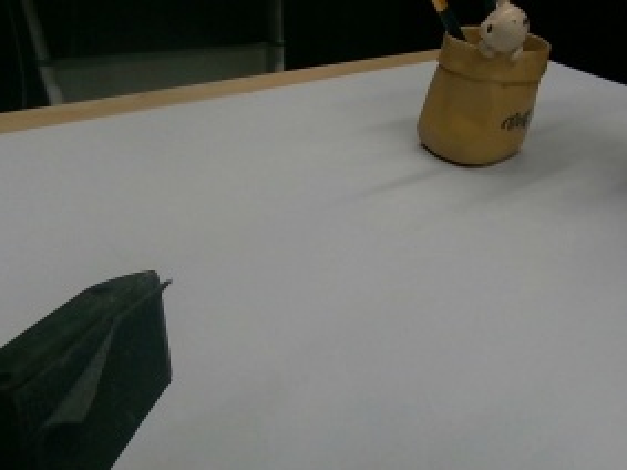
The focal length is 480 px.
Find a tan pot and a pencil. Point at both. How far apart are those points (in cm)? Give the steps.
Tan pot: pixel (477, 114), depth ≈ 31.9 cm
Pencil: pixel (457, 27), depth ≈ 31.2 cm
Difference across the image ≈ 5.6 cm
Depth difference = 31.9 - 31.2 = 0.7 cm
Distance = √(difference across the image² + depth difference²) = √(5.6² + 0.7²) = 5.6 cm
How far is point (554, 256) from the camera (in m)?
0.266
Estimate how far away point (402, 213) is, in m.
0.289
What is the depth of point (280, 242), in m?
0.256
